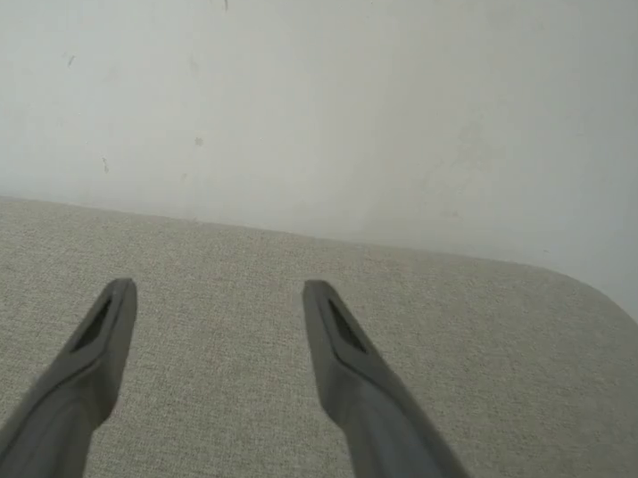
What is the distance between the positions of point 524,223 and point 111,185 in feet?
1.659

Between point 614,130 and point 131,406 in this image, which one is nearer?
point 131,406

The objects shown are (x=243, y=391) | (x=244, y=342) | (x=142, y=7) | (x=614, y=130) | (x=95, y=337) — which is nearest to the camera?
(x=95, y=337)

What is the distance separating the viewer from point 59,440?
2.41 inches

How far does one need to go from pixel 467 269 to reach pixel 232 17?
0.328 m

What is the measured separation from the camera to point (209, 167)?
0.526m

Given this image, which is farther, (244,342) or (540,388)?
(540,388)

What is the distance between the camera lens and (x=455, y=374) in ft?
0.979

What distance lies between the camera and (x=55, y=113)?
48.2 cm

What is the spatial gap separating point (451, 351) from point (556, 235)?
0.329 m

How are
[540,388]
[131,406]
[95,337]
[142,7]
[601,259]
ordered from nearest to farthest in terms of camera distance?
1. [95,337]
2. [131,406]
3. [540,388]
4. [142,7]
5. [601,259]

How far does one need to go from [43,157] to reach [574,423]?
1.935 feet

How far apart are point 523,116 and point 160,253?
1.285 ft

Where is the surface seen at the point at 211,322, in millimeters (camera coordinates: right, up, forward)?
(-71, -56, 285)

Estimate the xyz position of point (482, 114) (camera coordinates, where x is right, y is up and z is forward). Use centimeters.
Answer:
(16.3, 12.8, 49.7)

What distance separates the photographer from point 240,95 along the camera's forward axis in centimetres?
47.9

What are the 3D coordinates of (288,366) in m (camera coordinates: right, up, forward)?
(-0.019, -0.077, 0.270)

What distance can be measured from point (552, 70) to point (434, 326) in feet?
0.983

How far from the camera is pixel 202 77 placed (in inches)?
18.36

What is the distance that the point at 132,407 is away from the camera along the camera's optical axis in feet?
0.724

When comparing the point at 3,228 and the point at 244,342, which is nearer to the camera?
the point at 244,342

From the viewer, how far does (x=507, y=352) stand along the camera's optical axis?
32.9 centimetres

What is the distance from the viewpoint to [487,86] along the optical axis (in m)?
0.481
